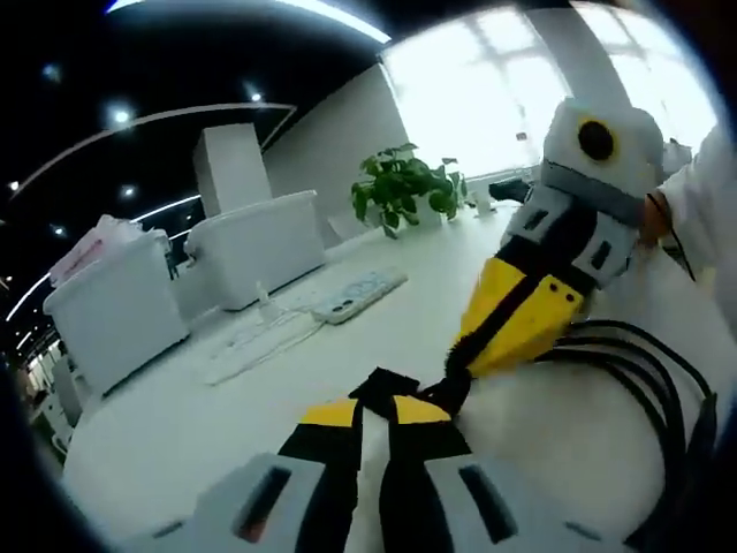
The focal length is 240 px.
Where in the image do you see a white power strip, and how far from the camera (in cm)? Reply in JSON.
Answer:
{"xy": [357, 297], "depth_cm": 32.8}

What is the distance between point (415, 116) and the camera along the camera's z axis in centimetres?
213.4

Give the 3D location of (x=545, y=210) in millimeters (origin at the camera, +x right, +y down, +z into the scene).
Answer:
(101, -42, 116)

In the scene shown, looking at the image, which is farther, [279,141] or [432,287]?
[279,141]

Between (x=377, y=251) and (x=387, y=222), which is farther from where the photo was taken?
(x=387, y=222)

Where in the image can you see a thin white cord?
[266,356]

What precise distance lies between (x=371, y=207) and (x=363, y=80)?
101.82 inches

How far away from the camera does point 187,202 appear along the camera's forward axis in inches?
152.60

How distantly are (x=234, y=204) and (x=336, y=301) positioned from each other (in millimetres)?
2762

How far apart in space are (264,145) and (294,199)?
408.5 centimetres

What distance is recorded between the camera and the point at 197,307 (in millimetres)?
732

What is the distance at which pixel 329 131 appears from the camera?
282.3 centimetres

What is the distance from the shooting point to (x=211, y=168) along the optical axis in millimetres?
2126

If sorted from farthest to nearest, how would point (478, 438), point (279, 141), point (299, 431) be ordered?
1. point (279, 141)
2. point (478, 438)
3. point (299, 431)

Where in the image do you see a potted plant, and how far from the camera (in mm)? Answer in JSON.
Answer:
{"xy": [403, 190], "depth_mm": 756}

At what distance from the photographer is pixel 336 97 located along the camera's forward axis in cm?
253.7

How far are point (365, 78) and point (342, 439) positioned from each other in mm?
3295

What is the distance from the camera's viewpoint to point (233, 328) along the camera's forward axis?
1.378ft

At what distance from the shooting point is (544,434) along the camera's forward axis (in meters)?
0.08

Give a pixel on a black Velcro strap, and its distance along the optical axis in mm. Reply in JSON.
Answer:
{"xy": [386, 384], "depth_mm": 159}

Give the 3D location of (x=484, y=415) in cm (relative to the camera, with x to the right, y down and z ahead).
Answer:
(6.2, 7.7, 11.4)

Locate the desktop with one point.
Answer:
(184, 438)
